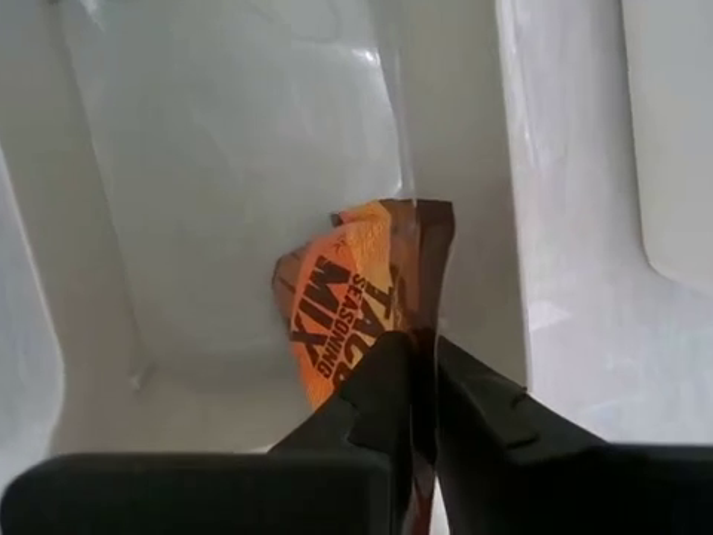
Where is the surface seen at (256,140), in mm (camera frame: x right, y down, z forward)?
(-40, -51, 196)

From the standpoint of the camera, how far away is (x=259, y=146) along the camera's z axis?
197 mm

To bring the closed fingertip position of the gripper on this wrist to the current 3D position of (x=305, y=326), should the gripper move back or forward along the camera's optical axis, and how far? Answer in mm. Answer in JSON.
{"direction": "forward", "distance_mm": 50}

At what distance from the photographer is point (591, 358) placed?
0.760 ft

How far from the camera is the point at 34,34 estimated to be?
0.601ft

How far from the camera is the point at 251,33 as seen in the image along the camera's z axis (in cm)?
18.9

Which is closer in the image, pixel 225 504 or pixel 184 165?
pixel 225 504

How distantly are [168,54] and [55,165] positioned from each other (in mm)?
62

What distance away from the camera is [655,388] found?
23.9 cm

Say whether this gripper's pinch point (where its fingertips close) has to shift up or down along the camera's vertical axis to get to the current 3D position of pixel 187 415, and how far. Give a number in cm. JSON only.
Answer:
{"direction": "down", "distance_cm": 4.5}

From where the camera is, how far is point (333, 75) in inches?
7.70

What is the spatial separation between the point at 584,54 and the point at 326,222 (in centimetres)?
13.5

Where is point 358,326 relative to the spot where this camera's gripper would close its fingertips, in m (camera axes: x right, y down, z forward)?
(-0.013, -0.003, 0.026)

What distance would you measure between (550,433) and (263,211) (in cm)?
15.9

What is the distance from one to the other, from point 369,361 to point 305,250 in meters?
0.093

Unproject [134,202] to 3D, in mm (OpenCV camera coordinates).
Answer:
(-88, -26, 195)

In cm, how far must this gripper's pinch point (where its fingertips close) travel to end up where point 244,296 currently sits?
11.4

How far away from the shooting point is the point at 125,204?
0.194m

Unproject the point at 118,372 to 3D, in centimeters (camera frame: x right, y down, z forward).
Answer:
(-10.0, 4.4, 20.5)

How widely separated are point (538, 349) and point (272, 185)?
144mm

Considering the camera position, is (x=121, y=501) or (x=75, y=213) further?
(x=75, y=213)

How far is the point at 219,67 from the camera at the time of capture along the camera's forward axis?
0.190 meters

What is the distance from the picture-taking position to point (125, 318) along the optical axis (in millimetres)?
201

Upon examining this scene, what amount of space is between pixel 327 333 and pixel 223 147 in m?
0.094
